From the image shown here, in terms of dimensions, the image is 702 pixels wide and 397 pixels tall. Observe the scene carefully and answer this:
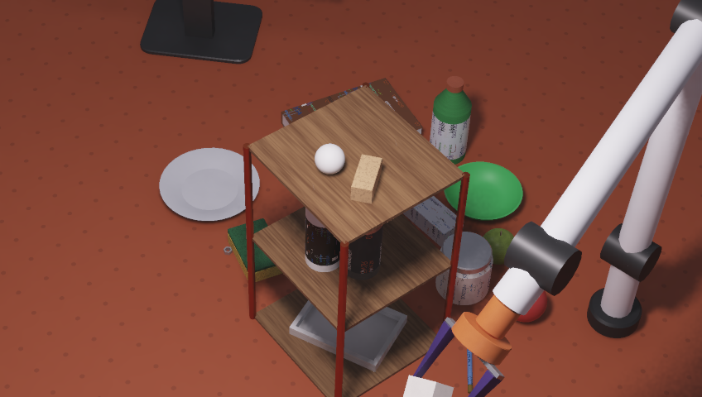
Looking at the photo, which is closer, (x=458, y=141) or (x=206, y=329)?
(x=206, y=329)

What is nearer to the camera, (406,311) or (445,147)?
(406,311)

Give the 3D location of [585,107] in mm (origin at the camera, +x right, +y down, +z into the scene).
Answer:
(445, -174, 2653)

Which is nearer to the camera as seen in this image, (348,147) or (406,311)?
(348,147)

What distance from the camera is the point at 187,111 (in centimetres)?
261.2

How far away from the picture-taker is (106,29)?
276.1cm

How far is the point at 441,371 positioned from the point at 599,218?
1.459 feet

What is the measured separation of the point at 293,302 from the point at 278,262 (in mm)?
213

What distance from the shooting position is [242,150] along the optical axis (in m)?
2.55

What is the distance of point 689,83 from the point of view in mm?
1921

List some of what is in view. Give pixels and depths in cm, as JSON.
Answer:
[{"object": "box", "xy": [366, 179], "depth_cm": 192.3}, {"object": "ball", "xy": [329, 159], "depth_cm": 193.4}]

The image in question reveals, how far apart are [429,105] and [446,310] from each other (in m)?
0.57

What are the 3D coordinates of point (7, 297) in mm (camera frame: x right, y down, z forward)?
(-565, 163, 2305)

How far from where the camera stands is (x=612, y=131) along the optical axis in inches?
70.22

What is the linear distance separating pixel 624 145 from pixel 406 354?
62.8cm

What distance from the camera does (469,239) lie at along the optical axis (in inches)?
90.33

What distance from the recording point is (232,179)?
249.3 cm

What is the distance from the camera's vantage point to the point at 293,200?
2.47 m
